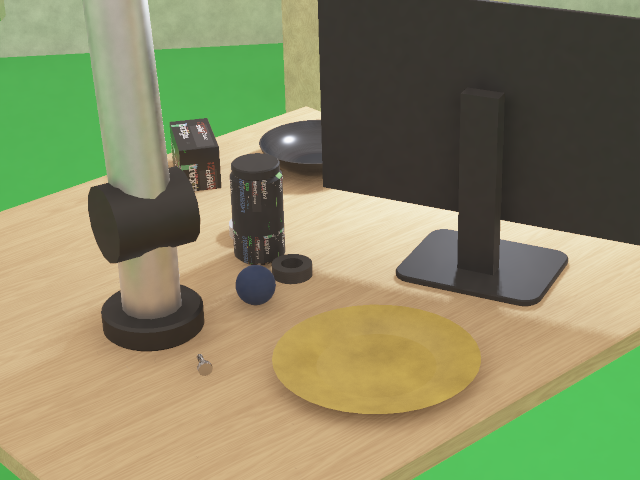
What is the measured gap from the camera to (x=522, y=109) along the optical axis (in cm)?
190.1

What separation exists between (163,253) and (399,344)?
33.4cm

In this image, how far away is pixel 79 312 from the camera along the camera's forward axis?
77.08 inches

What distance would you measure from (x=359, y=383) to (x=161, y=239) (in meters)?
0.317

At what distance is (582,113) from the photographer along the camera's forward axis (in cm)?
186.4

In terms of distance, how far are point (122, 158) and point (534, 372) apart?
0.593 metres

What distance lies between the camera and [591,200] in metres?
1.911

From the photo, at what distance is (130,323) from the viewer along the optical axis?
185.6cm

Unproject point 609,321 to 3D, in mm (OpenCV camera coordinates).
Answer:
(394, 111, 1896)

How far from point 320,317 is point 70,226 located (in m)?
0.520

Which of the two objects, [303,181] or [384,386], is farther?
[303,181]

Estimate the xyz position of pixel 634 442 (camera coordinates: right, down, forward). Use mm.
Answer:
(655, 422, 2902)

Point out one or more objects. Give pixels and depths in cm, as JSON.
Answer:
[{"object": "box", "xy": [196, 153], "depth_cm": 228.5}, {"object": "monitor", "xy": [485, 129], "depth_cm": 191.0}]

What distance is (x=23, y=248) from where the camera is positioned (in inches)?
84.32

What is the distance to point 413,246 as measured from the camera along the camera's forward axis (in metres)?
2.113

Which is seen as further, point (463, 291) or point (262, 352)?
point (463, 291)

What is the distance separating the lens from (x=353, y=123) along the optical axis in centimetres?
203.5

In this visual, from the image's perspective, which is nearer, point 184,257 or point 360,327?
point 360,327
